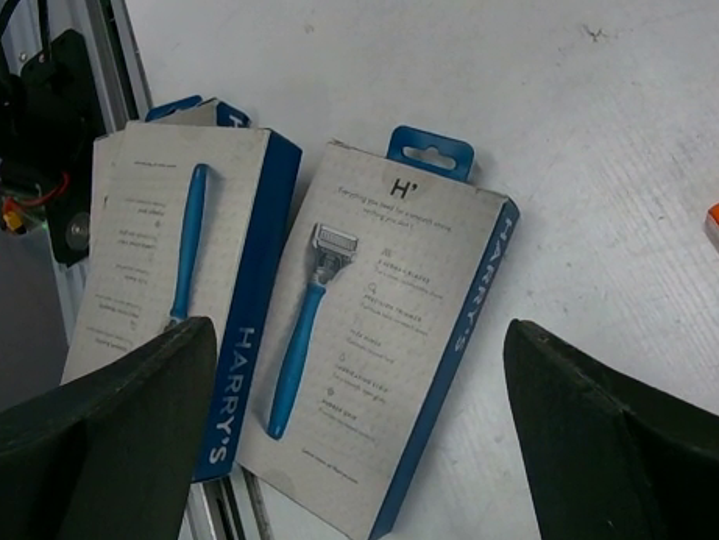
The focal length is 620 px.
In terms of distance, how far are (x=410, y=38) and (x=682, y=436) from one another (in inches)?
13.55

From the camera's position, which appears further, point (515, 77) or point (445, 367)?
point (515, 77)

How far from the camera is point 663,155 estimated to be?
306 mm

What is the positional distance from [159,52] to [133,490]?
1.446ft

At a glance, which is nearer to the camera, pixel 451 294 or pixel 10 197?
pixel 451 294

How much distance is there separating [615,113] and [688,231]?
7.2 centimetres

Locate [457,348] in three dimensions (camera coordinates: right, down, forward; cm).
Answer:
(5.0, 4.0, 31.8)

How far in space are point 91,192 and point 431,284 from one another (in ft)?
0.96

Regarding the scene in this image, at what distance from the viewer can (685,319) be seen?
0.29m

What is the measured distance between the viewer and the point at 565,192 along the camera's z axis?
1.062 ft

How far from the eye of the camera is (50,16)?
53.8 cm

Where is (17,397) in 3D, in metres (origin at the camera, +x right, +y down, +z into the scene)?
(-0.266, 0.099, 0.479)

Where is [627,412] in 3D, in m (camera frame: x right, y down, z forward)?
(0.037, 0.020, 0.086)

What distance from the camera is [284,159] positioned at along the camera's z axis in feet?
1.11

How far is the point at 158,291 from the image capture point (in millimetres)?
341

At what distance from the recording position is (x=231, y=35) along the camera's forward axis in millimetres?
441

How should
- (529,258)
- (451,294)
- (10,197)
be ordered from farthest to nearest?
(10,197) → (529,258) → (451,294)

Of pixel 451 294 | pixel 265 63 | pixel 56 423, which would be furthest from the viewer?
pixel 265 63

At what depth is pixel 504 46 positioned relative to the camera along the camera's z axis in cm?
35.1

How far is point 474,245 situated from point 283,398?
5.15 inches

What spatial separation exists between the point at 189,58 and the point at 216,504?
316 millimetres

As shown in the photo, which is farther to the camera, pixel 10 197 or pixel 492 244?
pixel 10 197

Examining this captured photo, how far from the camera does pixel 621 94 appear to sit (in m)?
0.32
